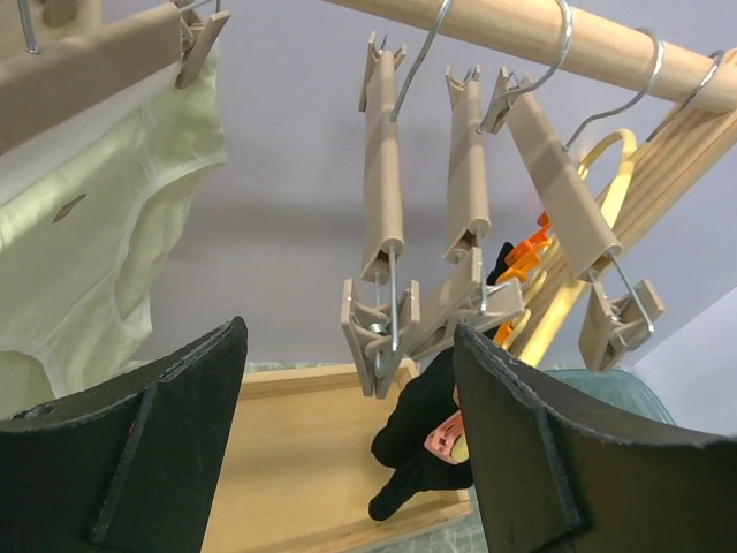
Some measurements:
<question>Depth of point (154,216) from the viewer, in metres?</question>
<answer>Maybe 0.328 metres.</answer>
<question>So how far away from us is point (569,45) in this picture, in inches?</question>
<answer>About 8.5 inches from the camera.</answer>
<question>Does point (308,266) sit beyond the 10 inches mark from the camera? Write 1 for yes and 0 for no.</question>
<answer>1</answer>
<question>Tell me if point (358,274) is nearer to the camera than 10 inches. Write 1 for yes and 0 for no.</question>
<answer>0</answer>
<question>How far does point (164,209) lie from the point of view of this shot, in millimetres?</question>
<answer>Close to 335 millimetres.</answer>
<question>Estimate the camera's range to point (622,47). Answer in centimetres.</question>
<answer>23.3 centimetres from the camera.</answer>
